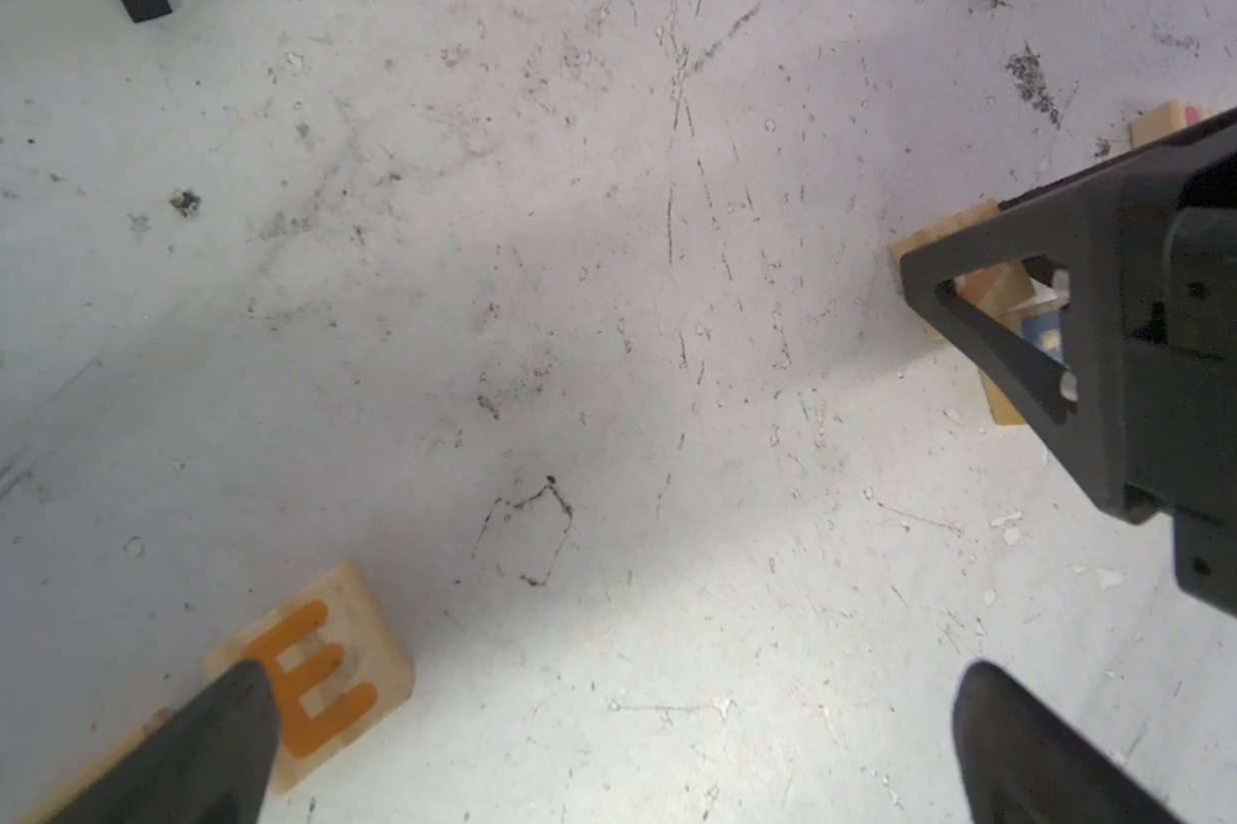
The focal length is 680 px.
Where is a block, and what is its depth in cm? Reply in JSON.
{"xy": [322, 643], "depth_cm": 13.9}
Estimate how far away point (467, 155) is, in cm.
17.9
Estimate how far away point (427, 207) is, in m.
0.17
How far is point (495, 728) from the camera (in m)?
0.16
